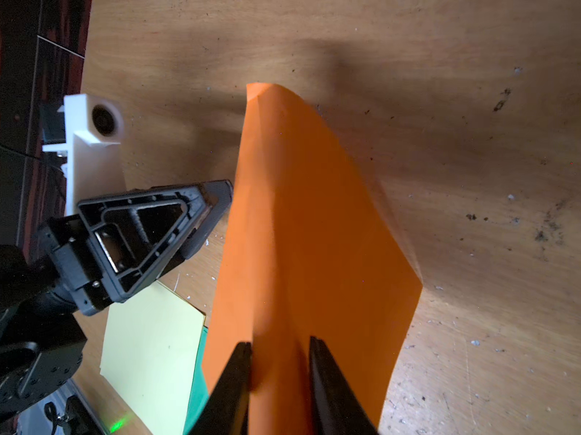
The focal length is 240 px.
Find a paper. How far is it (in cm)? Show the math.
Pixel: (154, 325)
Edges: (137, 415), (162, 284)
Span in the image = sqrt((162 - 137)**2 + (415 - 284)**2) = 133 px
Actual span ~ 19.0 cm
Distance from the camera = focal length * actual span / span in the image = 240 * 19.0 / 133 = 34.3 cm
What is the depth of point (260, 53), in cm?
24.2
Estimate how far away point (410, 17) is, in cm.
17.8
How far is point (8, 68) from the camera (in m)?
0.416
